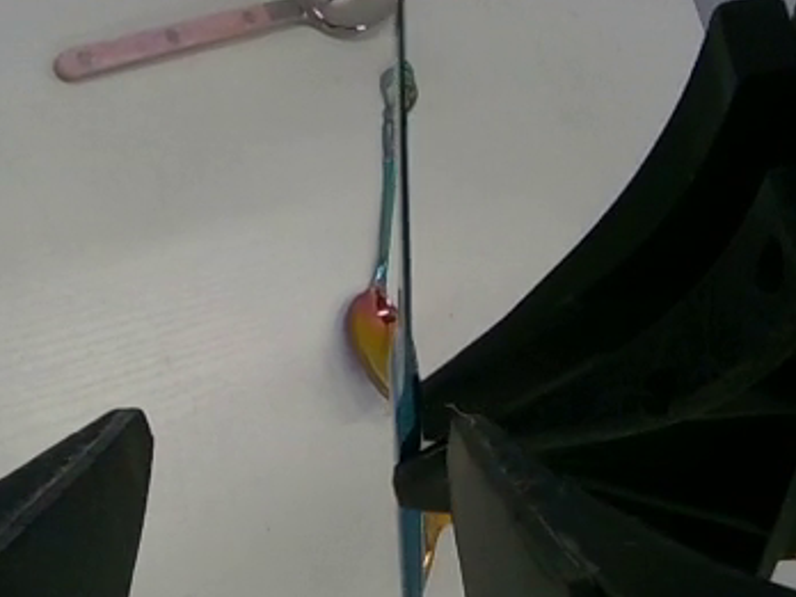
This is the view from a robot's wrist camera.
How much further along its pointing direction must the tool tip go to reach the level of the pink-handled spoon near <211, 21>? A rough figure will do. 30 cm
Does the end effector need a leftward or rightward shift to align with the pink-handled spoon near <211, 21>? Left
